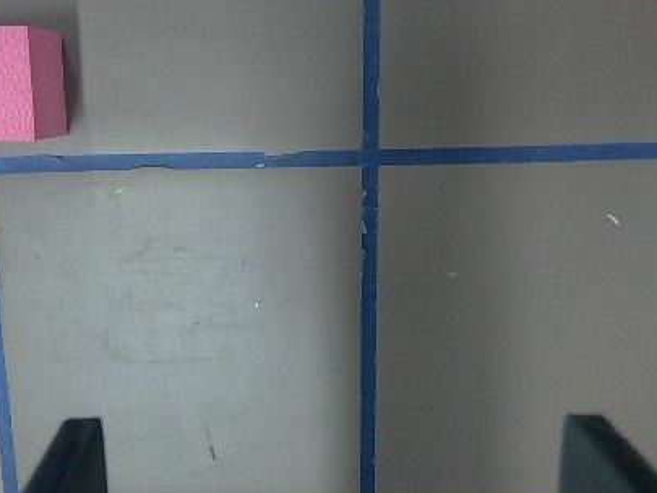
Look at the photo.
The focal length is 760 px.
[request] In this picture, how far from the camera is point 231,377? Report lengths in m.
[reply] about 0.480 meters
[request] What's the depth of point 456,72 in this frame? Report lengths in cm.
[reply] about 44.2 centimeters
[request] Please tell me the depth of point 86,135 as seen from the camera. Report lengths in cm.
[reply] about 44.2 centimeters
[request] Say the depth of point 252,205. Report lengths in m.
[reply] about 0.455 meters
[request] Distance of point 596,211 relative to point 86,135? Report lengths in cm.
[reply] about 30.6 centimeters
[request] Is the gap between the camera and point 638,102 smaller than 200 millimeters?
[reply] no
